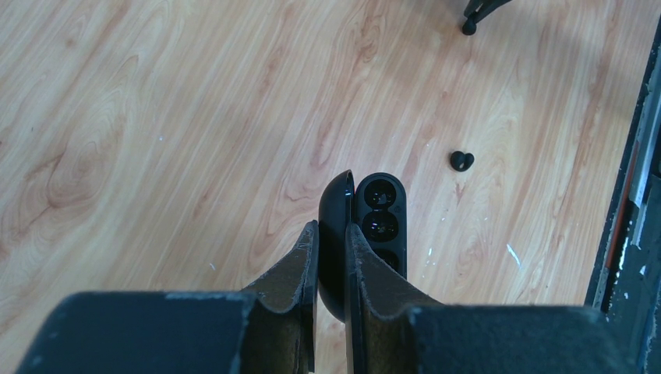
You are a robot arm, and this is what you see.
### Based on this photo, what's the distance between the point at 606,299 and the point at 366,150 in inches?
13.9 in.

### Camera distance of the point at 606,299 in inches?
16.1 in.

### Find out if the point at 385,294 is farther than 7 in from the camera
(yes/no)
No.

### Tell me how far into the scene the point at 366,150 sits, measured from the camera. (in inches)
13.9 in.

